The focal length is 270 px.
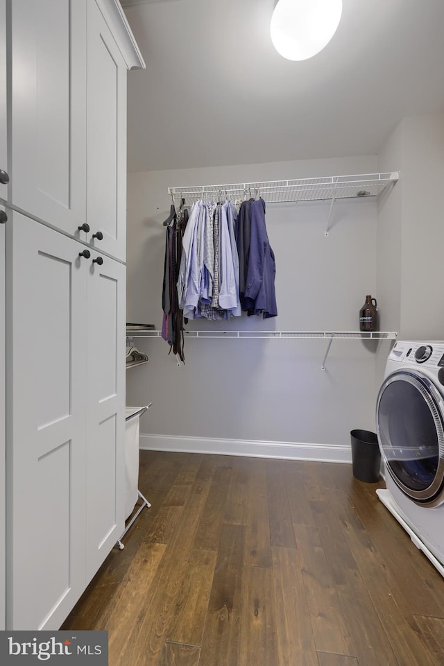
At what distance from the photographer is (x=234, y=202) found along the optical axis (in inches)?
79.0

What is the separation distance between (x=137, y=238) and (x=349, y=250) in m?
1.79

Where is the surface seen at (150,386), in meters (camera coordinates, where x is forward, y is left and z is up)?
(2.37, 0.63, -0.47)

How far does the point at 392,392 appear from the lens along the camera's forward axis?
56.4 inches

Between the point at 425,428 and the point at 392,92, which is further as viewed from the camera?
the point at 392,92

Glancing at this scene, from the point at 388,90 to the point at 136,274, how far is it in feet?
6.90

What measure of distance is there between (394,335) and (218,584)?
5.50 ft

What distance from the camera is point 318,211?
2.14 m

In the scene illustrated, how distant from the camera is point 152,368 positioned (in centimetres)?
236

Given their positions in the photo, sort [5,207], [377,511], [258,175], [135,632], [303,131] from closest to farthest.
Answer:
[5,207]
[135,632]
[377,511]
[303,131]
[258,175]

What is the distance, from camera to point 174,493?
170 centimetres

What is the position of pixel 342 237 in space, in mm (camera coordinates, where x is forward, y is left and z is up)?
(2137, -959, 760)

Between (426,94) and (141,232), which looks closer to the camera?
(426,94)

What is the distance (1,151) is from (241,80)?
1459mm

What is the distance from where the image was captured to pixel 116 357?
45.3 inches

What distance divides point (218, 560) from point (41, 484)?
2.94 ft

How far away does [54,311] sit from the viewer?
2.54 ft

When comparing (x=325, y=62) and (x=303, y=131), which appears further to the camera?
(x=303, y=131)

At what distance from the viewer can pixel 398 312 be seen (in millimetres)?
1774

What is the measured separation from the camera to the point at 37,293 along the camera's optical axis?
28.0 inches

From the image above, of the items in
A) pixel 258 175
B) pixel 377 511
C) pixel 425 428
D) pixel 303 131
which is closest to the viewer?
pixel 425 428

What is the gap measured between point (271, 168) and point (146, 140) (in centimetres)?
99

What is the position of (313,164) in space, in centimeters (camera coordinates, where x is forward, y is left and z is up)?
(215, -74, 135)
